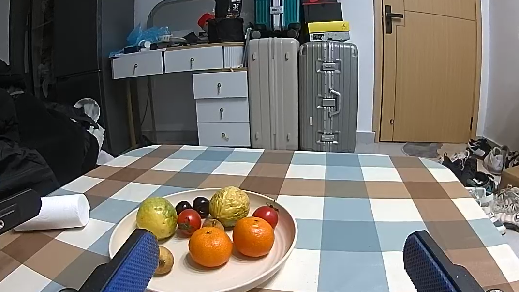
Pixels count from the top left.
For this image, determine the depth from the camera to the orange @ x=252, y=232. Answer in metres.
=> 0.274
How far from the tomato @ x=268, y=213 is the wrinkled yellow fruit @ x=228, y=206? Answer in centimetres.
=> 4.5
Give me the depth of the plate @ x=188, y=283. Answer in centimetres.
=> 24.3
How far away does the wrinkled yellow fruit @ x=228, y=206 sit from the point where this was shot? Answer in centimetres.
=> 31.9
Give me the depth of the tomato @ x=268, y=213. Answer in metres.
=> 0.320
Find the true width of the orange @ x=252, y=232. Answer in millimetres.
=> 40
